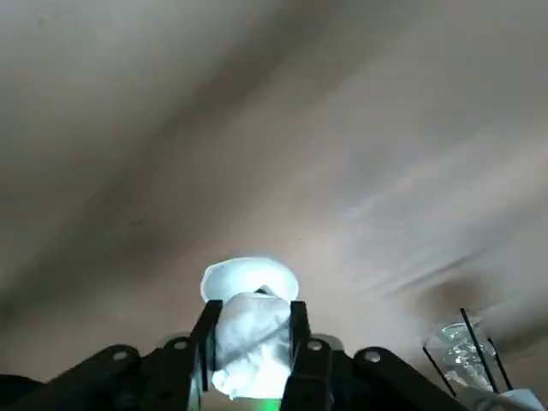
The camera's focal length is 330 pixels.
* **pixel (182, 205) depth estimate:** 389 millimeters
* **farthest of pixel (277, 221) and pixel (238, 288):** pixel (277, 221)
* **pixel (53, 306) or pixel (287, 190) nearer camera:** pixel (287, 190)
